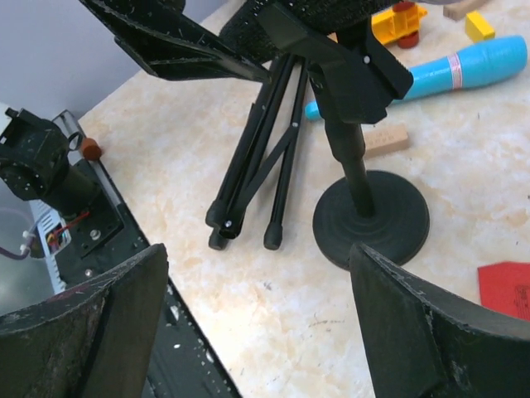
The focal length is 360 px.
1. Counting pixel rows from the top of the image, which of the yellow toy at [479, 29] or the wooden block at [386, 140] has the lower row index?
The yellow toy
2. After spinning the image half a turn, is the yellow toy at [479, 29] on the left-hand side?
Yes
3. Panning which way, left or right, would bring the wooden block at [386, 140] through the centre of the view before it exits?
Right
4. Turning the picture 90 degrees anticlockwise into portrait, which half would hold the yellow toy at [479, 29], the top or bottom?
Top
